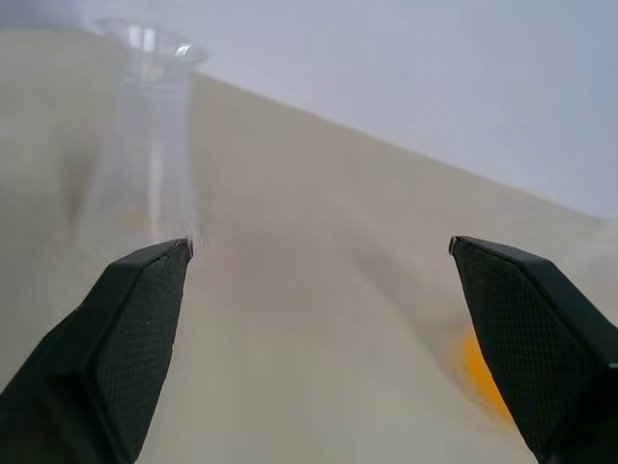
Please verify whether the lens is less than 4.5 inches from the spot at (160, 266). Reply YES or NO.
YES
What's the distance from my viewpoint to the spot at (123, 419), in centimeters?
The camera is 6.4 centimeters from the spot at (123, 419).
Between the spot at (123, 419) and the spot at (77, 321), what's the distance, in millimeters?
Looks like 18 millimeters.
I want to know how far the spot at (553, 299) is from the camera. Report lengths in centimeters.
6.6 centimeters or so.
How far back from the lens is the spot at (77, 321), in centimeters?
Maybe 6.1 centimeters.
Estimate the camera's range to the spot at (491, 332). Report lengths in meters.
Depth: 0.082 meters.
